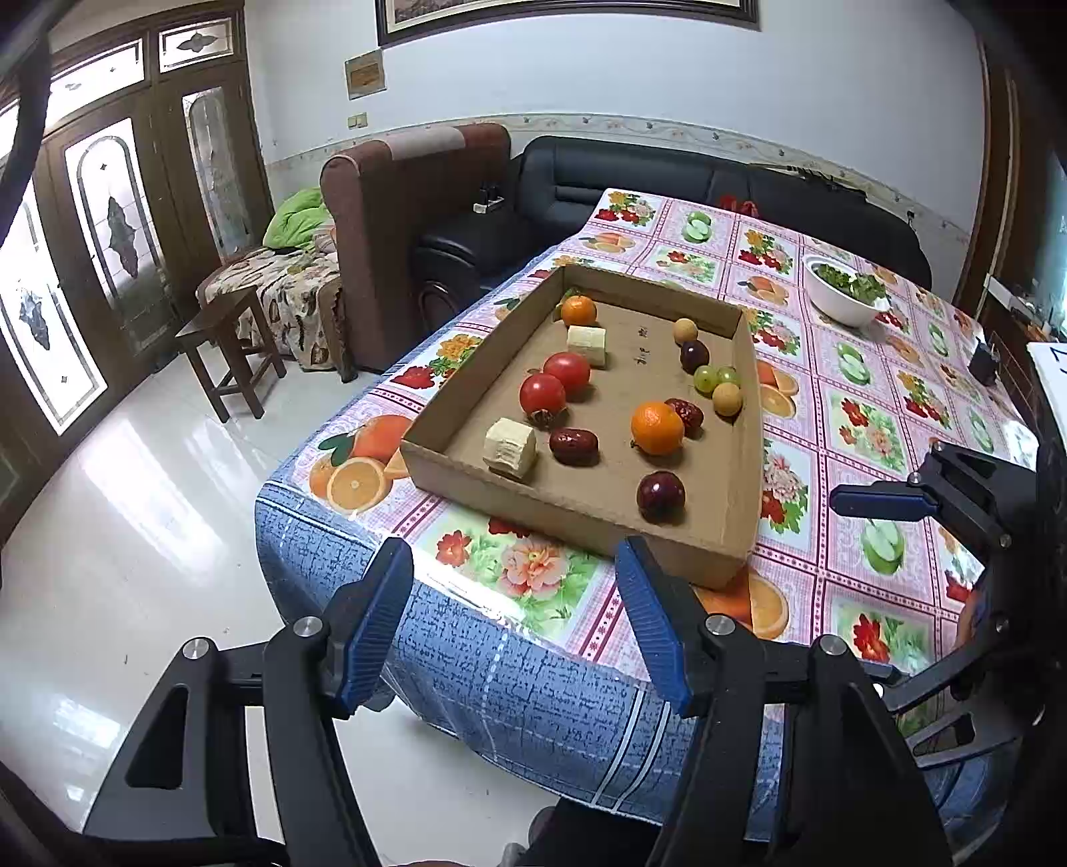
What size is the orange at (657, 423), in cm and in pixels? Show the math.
Real size ≈ 3.5 cm
Edge pixels: (657, 401), (657, 455)
Size in pixels = 455 - 401 = 54 px
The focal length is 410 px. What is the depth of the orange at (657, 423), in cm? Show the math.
Depth = focal length * real size / size in pixels = 410 * 3.5 / 54 = 26.6 cm
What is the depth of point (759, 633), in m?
0.17
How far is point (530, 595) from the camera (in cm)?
19.8
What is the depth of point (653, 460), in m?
0.26
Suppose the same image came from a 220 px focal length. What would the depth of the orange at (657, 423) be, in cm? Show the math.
Depth = focal length * real size / size in pixels = 220 * 3.5 / 54 = 14.3 cm
